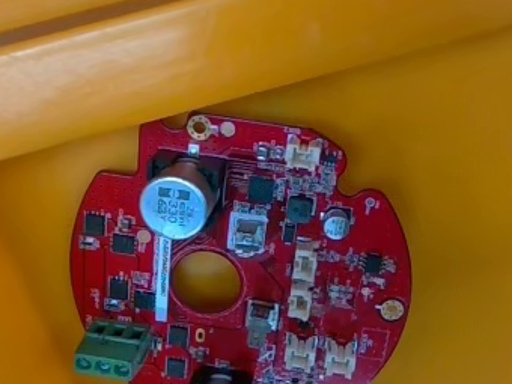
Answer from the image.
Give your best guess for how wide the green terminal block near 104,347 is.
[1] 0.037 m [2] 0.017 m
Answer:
2
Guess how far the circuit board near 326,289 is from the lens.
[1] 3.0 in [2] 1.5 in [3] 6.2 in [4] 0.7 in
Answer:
3
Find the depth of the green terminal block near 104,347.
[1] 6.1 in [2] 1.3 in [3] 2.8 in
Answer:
1
